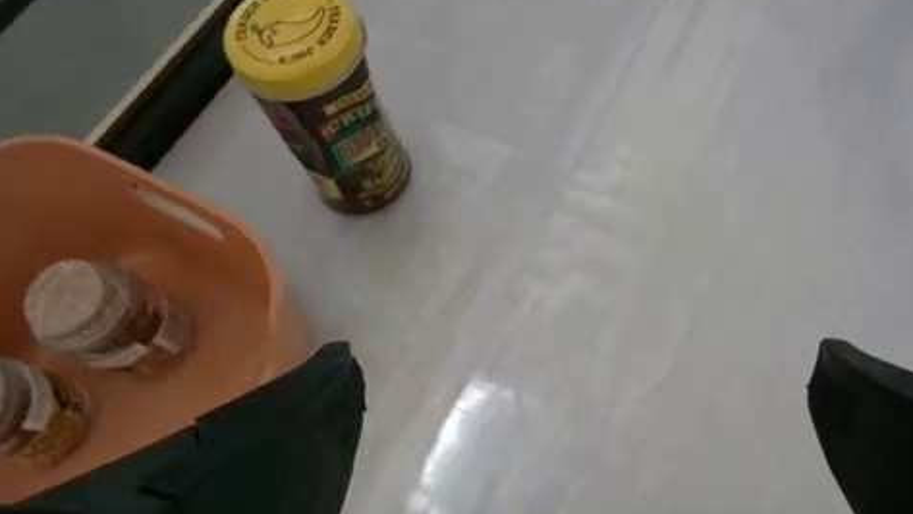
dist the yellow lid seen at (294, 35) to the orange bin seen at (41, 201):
13.6 cm
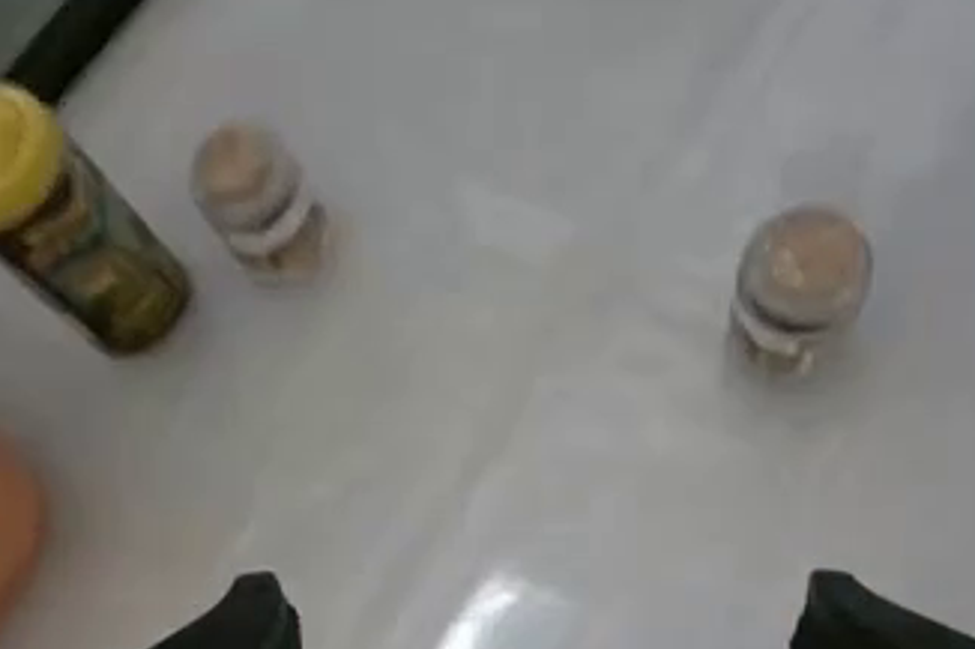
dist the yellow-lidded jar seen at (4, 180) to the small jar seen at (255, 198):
8.4 cm
